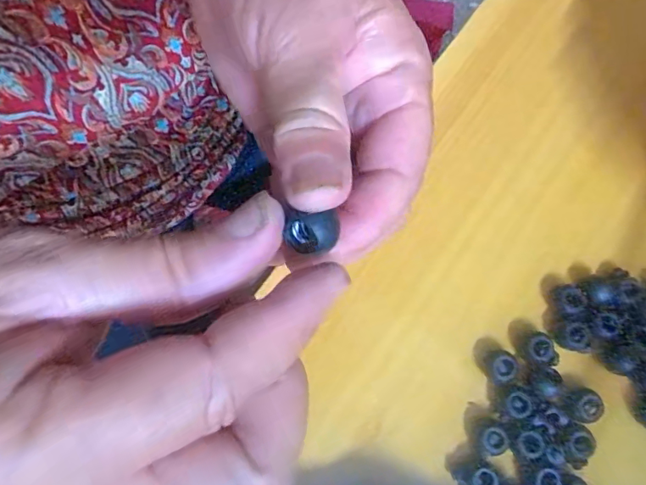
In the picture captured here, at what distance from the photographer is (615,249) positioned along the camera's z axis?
0.248 meters

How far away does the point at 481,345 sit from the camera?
0.233 m

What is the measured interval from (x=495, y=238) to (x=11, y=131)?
0.749ft

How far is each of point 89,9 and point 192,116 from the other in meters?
0.080

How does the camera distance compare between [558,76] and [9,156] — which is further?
[558,76]

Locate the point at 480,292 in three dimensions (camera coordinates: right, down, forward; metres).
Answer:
(0.081, 0.026, 0.245)

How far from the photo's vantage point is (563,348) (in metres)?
0.229

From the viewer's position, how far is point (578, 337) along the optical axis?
22.9 cm

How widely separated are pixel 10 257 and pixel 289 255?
6.3 centimetres

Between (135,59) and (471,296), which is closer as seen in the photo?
(135,59)

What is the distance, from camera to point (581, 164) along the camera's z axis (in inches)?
10.39

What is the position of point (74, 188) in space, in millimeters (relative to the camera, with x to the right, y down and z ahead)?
(-122, -26, 232)

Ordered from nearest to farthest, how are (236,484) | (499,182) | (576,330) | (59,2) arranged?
(236,484) < (59,2) < (576,330) < (499,182)

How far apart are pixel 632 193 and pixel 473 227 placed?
91 mm

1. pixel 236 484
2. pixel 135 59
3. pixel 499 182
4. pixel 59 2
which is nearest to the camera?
pixel 236 484

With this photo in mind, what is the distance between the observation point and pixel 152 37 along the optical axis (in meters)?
0.208

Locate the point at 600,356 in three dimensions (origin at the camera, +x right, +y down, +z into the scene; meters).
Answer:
(0.134, 0.055, 0.228)

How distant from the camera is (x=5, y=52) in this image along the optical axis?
16.9cm

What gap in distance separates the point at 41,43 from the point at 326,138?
0.124 meters

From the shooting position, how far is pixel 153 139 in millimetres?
248

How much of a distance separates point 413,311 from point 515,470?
0.085 m

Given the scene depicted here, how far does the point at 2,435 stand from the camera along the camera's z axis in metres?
0.079

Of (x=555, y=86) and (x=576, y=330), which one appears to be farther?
(x=555, y=86)
